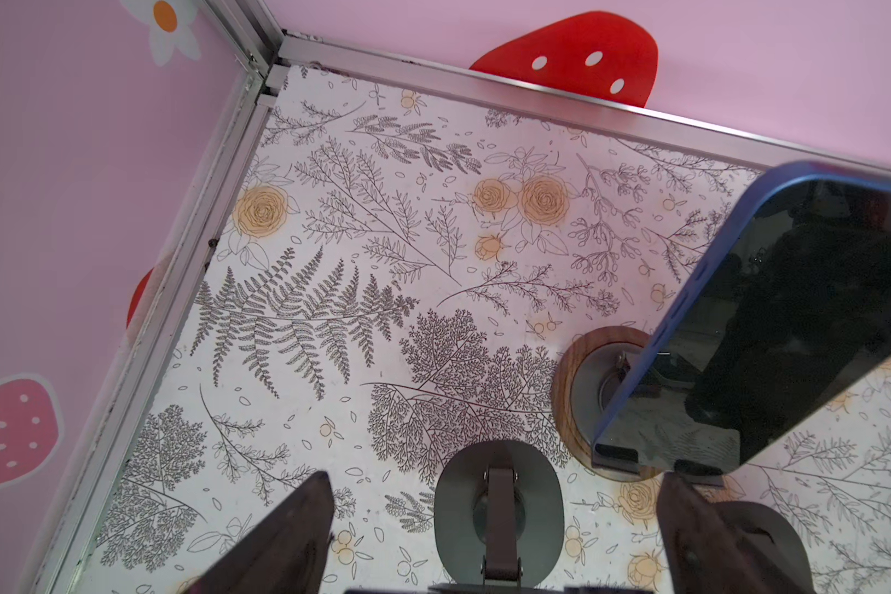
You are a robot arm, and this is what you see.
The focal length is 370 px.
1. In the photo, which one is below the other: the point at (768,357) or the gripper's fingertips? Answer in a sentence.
The gripper's fingertips appear below the point at (768,357) in the photo.
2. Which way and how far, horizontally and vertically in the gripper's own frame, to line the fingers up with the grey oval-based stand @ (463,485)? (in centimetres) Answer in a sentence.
In gripper coordinates, pointing the fingers straight at the grey oval-based stand @ (463,485) calls for a shift of 2.0 centimetres to the left and 13.0 centimetres down.
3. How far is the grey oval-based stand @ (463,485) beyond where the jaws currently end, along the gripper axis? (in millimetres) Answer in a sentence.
Projected onto the approach axis, the distance from the fingertips to the grey oval-based stand @ (463,485) comes to 96 millimetres.
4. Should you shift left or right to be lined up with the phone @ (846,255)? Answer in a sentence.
The side of the gripper that the phone @ (846,255) is on is the right.
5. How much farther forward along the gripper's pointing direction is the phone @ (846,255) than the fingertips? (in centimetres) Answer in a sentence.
The approach depth from the fingertips to the phone @ (846,255) is about 2.7 centimetres.
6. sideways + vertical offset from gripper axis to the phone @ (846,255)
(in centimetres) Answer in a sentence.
In the tool frame, pointing the fingers straight at the phone @ (846,255) calls for a shift of 9.3 centimetres to the right and 5.0 centimetres up.
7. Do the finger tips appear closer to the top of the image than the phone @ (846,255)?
No.
